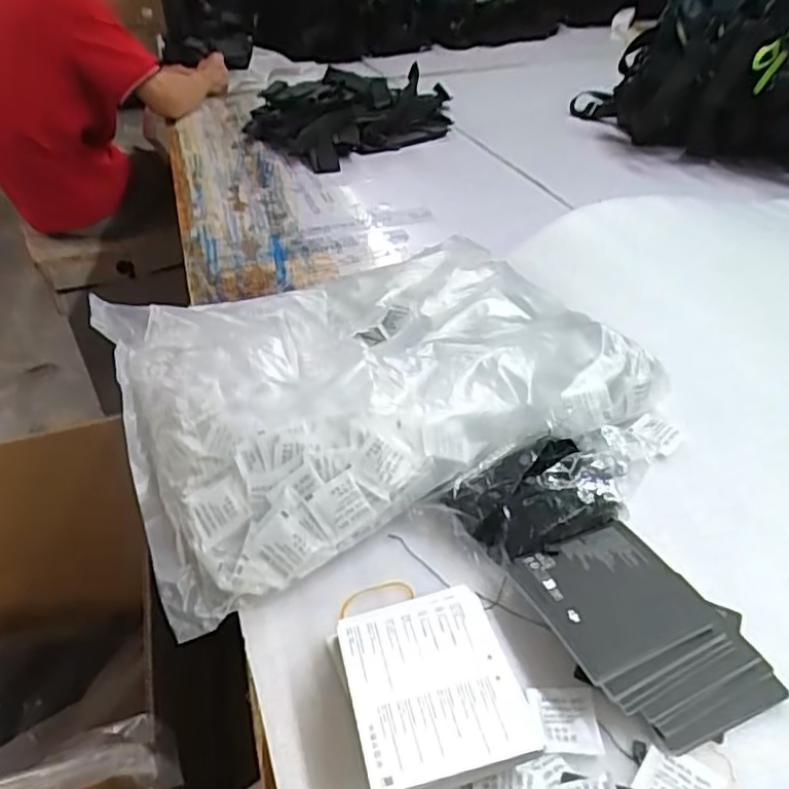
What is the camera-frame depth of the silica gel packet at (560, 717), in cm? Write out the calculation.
Edges: (526, 690), (604, 753)
Real size parallel to the image plane ≈ 6.0 cm
Size in the image = √((604 - 526)² + (753 - 690)²) = 100 px
Focal length ≈ 660 px
Distance = focal length · real size / size in the image = 660 · 6.0 / 100 = 39.6 cm
